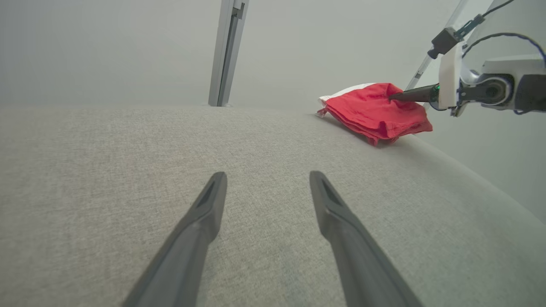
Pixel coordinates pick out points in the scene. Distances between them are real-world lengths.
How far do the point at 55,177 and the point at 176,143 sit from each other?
0.10 m

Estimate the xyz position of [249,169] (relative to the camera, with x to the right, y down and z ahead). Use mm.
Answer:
(-25, 6, 226)

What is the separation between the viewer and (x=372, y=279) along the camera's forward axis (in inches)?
2.19

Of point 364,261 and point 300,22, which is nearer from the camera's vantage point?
point 364,261

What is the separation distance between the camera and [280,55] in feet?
2.07

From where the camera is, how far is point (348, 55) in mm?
762

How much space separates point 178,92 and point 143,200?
0.46 meters

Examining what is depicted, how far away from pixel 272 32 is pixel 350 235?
639mm

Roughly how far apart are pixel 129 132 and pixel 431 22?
3.973ft

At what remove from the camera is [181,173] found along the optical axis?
0.621 ft

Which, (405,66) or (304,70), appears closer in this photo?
(304,70)

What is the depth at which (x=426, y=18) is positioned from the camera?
84.7 centimetres

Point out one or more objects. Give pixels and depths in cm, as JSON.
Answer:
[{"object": "grey post", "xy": [225, 51], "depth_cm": 55.1}]

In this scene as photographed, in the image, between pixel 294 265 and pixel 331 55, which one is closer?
pixel 294 265

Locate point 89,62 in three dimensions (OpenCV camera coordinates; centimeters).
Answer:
(-37.1, -20.6, 40.6)

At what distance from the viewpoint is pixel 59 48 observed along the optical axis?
36.9 cm

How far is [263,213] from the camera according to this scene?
0.18 meters

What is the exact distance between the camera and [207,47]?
0.51 meters
